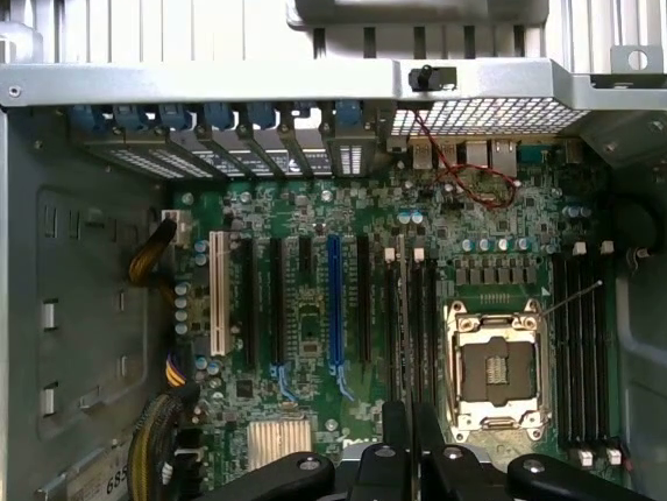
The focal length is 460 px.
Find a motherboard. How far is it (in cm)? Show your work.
Position in the image: (334, 298)
Opposite edges: (175, 328), (612, 311)
Apparent size = sqrt((612 - 175)^2 + (328 - 311)^2) = 437 px
Actual size ≈ 31.5 cm
Depth = focal length * actual size / apparent size = 460 * 31.5 / 437 = 33.2 cm
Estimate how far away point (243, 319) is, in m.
0.324
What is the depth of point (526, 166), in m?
0.338
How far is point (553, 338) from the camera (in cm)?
33.5
